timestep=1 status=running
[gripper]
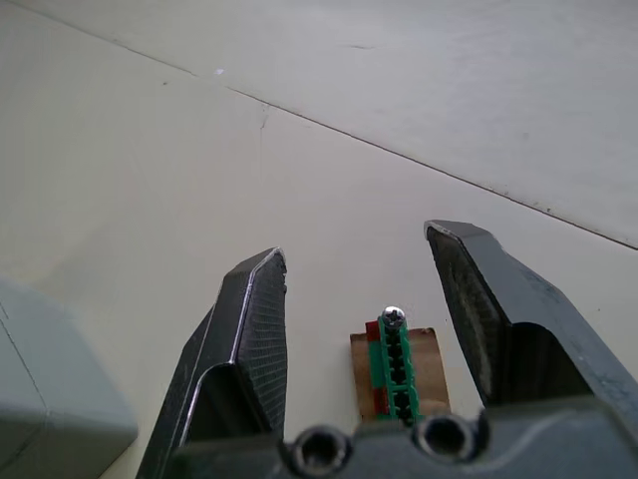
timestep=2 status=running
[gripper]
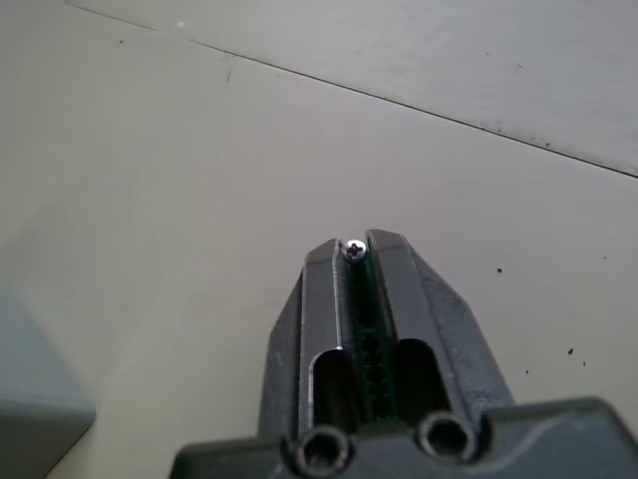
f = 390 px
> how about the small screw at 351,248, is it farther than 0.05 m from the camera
yep
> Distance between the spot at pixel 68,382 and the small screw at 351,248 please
0.100 m
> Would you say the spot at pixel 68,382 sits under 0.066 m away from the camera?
nope
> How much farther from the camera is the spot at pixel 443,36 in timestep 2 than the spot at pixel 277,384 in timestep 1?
0.063 m
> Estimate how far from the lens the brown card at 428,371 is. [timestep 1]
0.106 m
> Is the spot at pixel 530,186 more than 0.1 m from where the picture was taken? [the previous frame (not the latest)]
yep
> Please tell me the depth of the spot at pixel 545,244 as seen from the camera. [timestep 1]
0.131 m
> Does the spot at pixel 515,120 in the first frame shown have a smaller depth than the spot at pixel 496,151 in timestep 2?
nope
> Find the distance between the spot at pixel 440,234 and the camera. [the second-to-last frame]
0.098 m
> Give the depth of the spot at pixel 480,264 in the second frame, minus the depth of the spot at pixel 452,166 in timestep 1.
-0.052 m
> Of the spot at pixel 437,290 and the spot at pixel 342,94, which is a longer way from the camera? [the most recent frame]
the spot at pixel 342,94
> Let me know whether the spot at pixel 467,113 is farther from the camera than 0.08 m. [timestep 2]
yep
